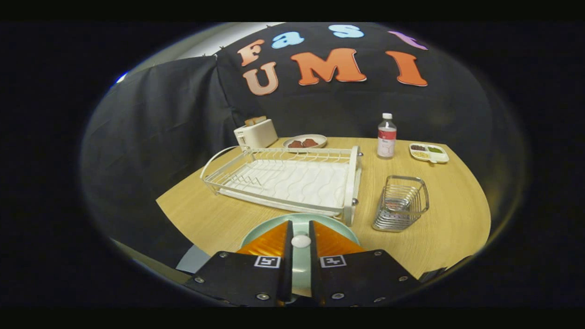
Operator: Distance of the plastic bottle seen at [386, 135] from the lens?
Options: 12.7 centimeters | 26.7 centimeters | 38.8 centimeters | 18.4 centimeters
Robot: 38.8 centimeters
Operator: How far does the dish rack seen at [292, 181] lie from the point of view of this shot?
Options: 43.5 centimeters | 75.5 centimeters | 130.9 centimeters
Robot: 43.5 centimeters
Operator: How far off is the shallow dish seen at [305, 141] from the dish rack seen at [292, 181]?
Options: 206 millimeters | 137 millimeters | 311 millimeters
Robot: 311 millimeters
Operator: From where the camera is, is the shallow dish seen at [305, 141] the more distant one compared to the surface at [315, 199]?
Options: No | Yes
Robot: Yes
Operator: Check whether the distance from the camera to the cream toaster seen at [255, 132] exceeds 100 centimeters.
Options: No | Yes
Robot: No
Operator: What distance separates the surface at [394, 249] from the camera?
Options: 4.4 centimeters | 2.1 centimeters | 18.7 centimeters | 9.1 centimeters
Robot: 18.7 centimeters
